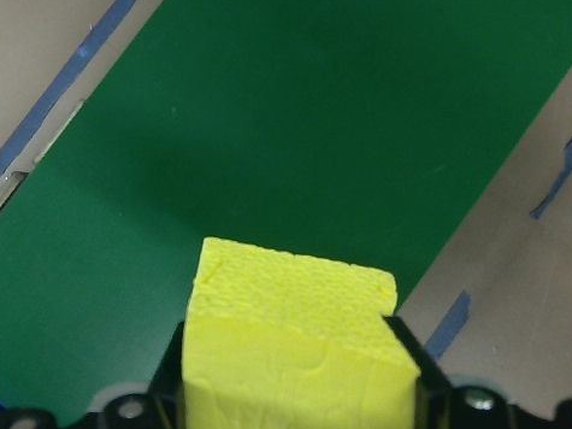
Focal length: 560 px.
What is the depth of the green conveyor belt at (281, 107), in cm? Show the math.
Real span ≈ 14.7 cm
Edges: (156, 11), (448, 236)
Span in the image = √((448 − 156)² + (236 − 11)²) = 369 px
Distance = focal length × real span ÷ span in the image = 560 × 14.7 ÷ 369 = 22.3 cm
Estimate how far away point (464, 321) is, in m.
0.286
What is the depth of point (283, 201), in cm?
22.0
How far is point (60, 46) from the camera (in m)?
0.305
